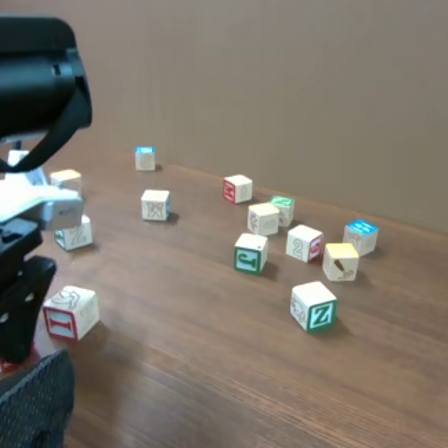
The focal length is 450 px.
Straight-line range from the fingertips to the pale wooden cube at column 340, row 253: fifteen inches.
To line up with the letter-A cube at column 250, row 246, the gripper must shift left.
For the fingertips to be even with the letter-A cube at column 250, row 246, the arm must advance thirteen inches.
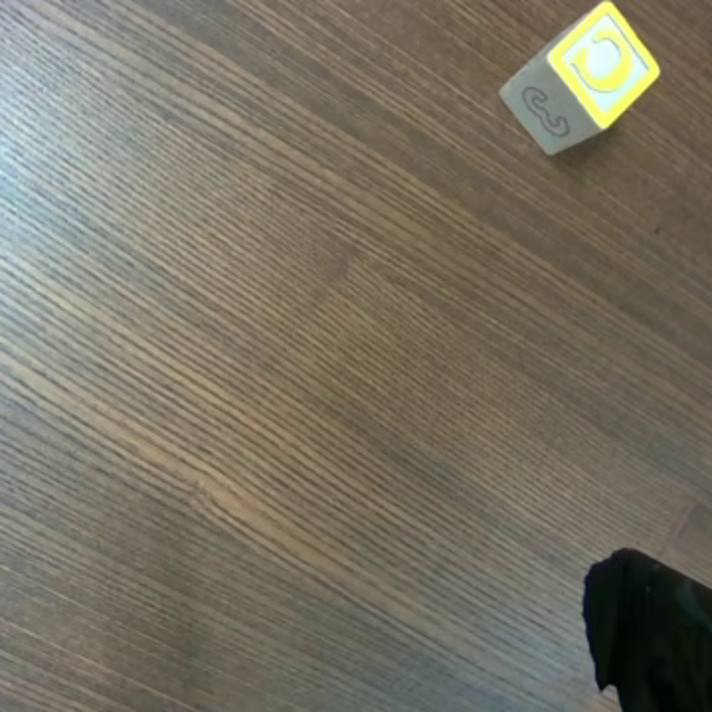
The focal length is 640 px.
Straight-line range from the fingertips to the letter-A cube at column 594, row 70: seven inches.
